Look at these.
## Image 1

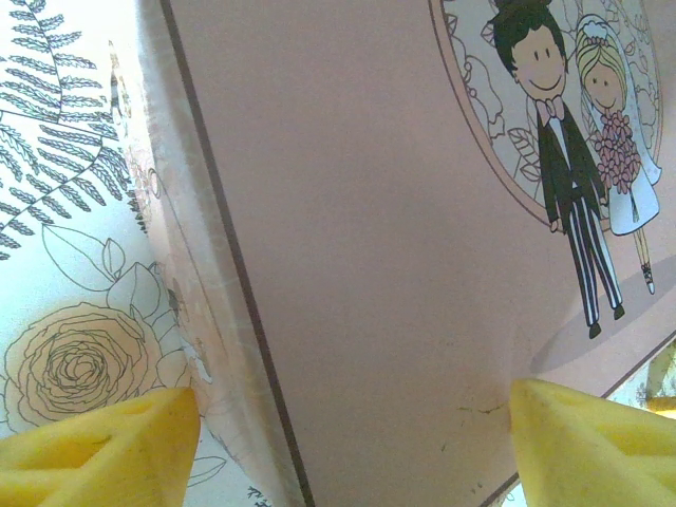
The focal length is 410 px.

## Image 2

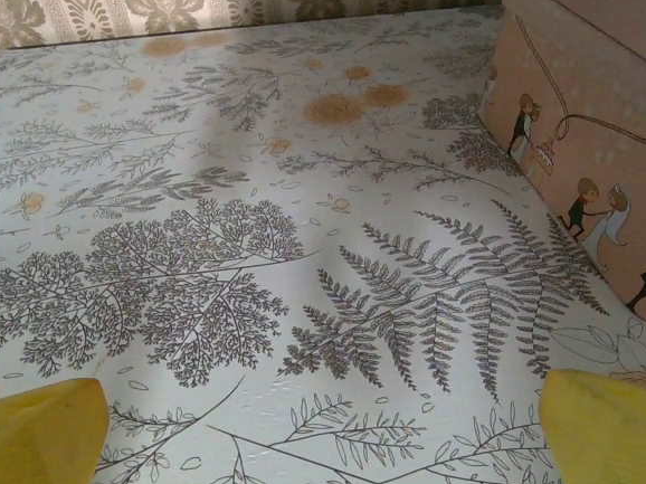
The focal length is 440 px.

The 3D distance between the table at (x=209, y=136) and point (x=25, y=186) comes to 11.3 cm.
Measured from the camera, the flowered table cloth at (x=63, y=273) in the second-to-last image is 12.3 cm away.
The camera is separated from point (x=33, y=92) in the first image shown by 12.3 cm.
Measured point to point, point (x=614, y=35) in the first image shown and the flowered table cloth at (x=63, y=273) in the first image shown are 19.1 cm apart.
